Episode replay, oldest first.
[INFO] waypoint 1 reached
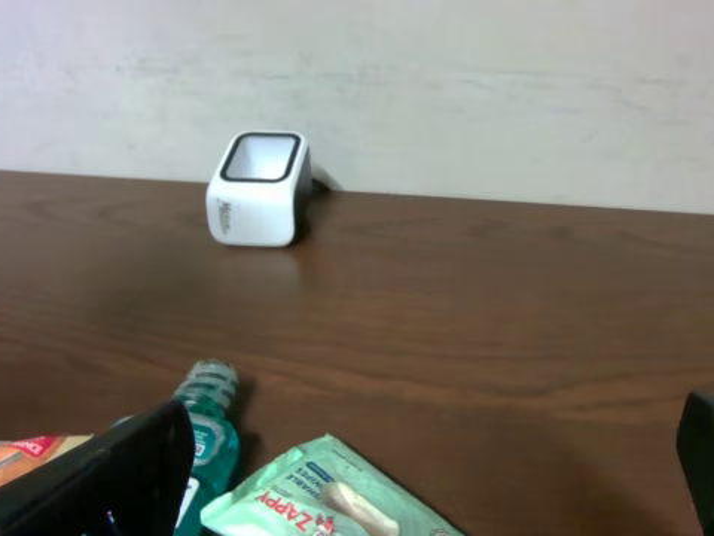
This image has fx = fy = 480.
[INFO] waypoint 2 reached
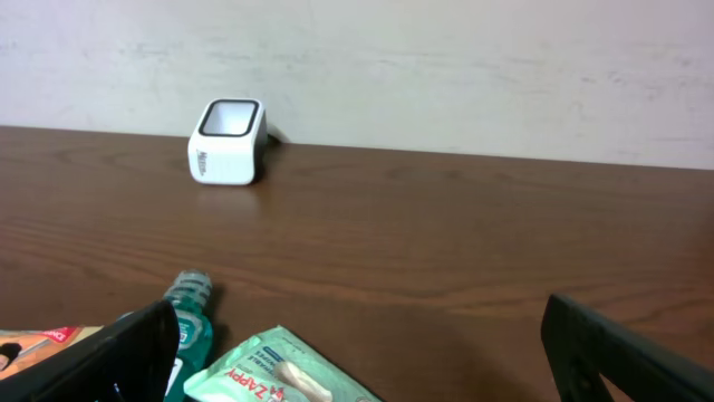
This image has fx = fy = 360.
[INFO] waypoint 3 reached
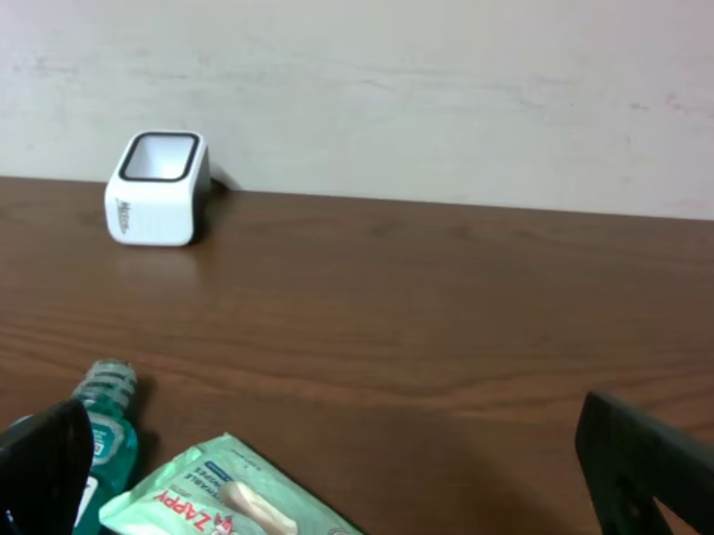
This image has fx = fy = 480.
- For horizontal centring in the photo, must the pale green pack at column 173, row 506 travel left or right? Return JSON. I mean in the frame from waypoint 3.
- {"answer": "right"}
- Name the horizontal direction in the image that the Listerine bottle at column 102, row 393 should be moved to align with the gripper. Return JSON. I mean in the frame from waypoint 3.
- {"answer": "right"}
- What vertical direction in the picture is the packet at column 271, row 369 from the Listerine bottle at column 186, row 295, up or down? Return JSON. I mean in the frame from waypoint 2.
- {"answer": "down"}
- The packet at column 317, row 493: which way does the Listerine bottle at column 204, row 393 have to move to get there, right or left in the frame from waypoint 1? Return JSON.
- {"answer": "right"}
